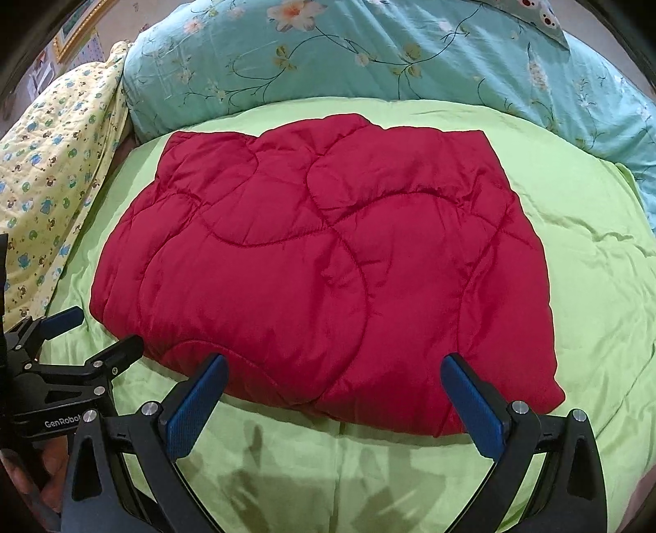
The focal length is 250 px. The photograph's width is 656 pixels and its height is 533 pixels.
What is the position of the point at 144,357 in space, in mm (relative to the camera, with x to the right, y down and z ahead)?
(-230, 94, 234)

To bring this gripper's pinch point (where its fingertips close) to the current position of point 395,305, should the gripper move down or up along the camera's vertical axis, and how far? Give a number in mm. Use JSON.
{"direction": "up", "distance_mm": 21}

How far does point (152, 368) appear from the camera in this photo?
22.8 centimetres

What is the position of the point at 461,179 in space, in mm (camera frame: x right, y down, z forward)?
(120, -94, 199)

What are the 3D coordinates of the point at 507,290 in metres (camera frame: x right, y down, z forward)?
(0.124, 0.007, 0.147)

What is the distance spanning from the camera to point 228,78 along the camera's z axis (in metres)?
0.399

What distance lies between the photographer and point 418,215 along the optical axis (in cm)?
18.0

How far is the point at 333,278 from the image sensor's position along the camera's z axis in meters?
0.166

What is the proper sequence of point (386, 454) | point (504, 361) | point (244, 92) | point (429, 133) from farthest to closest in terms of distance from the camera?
point (244, 92), point (429, 133), point (386, 454), point (504, 361)

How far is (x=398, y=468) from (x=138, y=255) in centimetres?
31.3

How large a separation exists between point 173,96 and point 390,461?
82.8cm

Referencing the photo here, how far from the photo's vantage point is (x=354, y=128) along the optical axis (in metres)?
0.243

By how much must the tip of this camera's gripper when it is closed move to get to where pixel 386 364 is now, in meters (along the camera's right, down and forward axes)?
(0.030, 0.012, 0.009)

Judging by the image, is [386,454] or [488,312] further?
[386,454]

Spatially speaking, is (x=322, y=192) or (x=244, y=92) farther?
(x=244, y=92)

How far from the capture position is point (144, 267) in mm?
193

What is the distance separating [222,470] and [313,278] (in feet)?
0.672

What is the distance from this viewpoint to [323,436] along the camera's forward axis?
0.188 meters

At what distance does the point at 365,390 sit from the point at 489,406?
0.083m

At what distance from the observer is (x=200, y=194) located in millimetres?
229

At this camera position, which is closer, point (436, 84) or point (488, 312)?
point (488, 312)

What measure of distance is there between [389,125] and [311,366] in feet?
1.422

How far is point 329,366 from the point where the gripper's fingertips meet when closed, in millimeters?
20

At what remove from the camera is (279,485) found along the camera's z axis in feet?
0.546

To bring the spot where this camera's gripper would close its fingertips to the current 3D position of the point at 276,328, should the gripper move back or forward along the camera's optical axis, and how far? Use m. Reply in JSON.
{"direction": "forward", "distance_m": 0.021}

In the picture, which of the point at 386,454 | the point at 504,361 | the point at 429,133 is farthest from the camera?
the point at 429,133

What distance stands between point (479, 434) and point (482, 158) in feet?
0.845
